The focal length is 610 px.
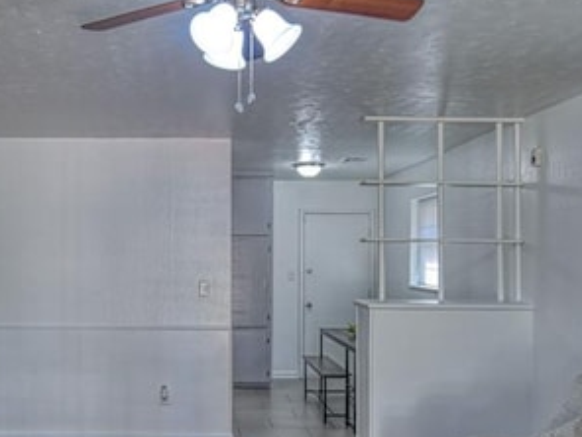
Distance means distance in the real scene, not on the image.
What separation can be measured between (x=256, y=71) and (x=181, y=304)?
230 centimetres

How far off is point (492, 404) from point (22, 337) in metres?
3.39

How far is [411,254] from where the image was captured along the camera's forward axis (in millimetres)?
7211

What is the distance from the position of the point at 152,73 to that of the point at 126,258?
2.06 meters

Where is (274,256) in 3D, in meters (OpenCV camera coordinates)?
(-0.23, 0.47, 7.42)

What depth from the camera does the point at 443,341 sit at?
405cm

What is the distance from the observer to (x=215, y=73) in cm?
303

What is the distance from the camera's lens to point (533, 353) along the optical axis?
4.14 metres

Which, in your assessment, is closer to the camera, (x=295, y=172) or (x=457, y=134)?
(x=457, y=134)

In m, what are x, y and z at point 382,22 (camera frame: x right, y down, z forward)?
(0.33, -0.75, 2.43)

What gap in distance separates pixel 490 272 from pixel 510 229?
0.46 meters

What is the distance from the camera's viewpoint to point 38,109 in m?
3.60

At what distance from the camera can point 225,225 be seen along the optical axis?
188 inches

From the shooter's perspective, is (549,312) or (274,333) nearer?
(549,312)

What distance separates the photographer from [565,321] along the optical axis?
3.85 m

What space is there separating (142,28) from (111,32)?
139 millimetres

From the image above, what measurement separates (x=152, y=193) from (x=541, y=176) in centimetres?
271

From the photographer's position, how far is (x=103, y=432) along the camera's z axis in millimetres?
4511

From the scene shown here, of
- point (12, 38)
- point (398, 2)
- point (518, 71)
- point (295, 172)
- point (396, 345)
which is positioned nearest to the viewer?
point (398, 2)

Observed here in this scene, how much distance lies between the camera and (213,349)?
4.72 m

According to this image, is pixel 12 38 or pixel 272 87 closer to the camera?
pixel 12 38

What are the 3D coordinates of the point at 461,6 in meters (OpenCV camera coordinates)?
(0.60, -0.76, 2.34)

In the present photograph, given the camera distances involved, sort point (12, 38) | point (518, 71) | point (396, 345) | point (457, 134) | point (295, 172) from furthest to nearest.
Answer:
point (295, 172)
point (457, 134)
point (396, 345)
point (518, 71)
point (12, 38)
